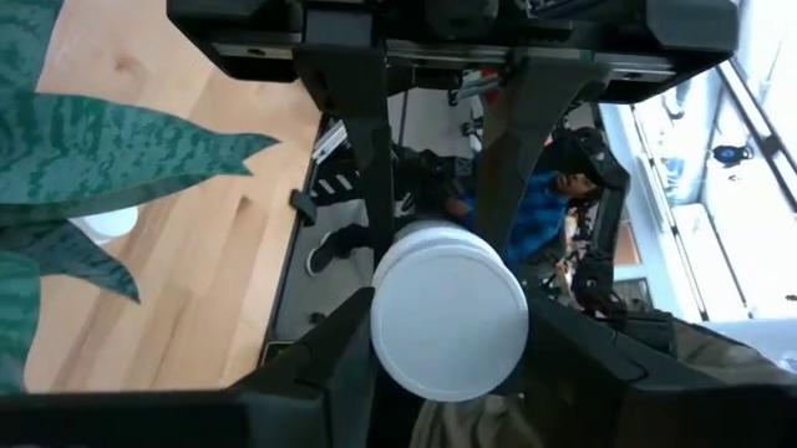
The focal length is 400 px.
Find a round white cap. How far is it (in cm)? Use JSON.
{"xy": [450, 310], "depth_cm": 9.1}
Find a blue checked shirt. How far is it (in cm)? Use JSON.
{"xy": [543, 204], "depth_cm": 191.1}
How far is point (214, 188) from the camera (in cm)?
43.6
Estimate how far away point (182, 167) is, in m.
0.148
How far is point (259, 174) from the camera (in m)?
0.504
